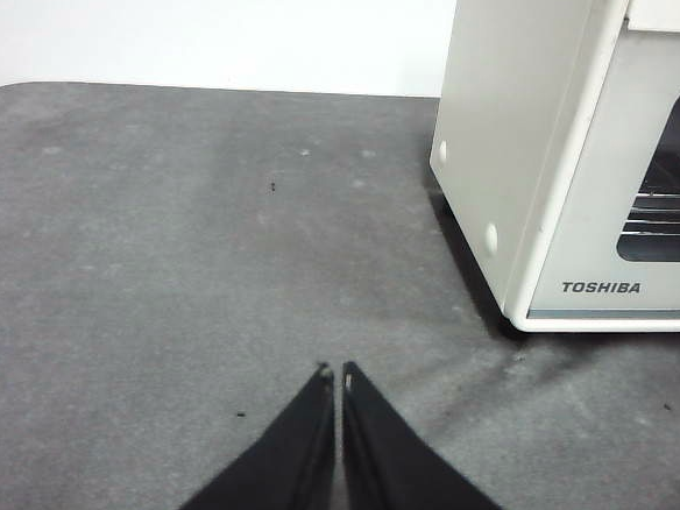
What depth does the camera see the spot at pixel (567, 316) at, in centimeters? Leave out the unit.
27.7
What depth does the camera see the spot at pixel (550, 168) at, in centimeters? Leave out the unit.
23.3
What depth does the camera see the spot at pixel (28, 218) at, in centimeters? Leave out the unit.
38.6
